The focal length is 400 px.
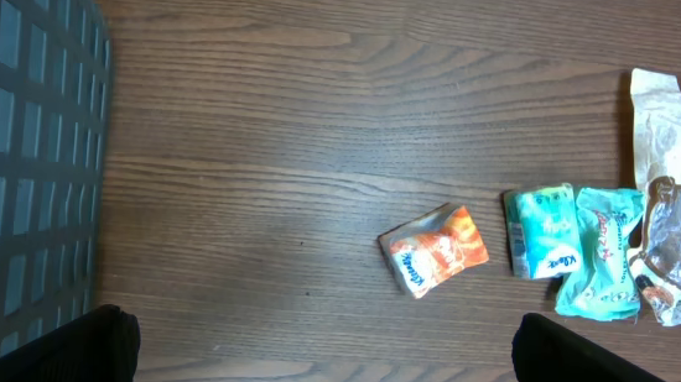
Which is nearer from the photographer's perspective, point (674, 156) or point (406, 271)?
point (406, 271)

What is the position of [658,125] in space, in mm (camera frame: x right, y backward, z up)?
(275, -357, 57)

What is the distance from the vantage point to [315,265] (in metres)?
0.340

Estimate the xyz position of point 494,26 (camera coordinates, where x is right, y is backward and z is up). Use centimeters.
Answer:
(14.0, -37.0, 15.0)

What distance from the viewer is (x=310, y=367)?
1.107ft

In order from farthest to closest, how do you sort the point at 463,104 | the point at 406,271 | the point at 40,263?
the point at 463,104, the point at 406,271, the point at 40,263

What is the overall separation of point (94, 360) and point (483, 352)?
13.67 inches

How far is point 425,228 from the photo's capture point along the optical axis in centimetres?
33.6

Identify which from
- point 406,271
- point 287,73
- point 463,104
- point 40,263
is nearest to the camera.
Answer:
point 40,263

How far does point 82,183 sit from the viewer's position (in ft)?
0.850

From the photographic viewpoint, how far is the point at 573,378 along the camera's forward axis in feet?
0.249

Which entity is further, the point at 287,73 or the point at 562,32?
the point at 562,32

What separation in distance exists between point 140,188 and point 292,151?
5.05 inches

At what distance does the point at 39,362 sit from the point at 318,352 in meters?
0.296

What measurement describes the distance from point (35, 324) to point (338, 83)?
0.269 metres

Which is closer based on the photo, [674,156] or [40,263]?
[40,263]

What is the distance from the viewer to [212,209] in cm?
32.9

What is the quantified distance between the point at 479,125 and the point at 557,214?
0.325ft

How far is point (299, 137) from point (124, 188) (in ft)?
0.488

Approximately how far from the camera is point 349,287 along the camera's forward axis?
0.344 meters

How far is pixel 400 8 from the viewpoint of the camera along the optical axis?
0.357 m

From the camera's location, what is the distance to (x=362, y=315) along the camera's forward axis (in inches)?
13.57

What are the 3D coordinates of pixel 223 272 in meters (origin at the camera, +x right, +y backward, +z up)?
(-0.097, -0.329, -0.067)
